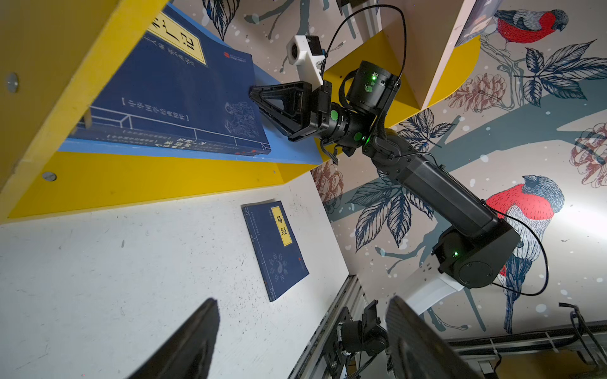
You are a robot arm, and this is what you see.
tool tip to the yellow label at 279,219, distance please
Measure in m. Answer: 0.437 metres
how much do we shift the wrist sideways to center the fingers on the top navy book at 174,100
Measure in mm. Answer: 105 millimetres left
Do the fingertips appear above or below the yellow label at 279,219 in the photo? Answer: below
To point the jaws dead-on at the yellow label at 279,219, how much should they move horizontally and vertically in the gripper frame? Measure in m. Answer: 0.052 metres left and 0.219 metres down
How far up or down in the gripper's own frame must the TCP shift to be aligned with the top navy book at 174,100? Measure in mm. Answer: 67 millimetres up
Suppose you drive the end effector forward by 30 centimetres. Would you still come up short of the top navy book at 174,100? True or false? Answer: false
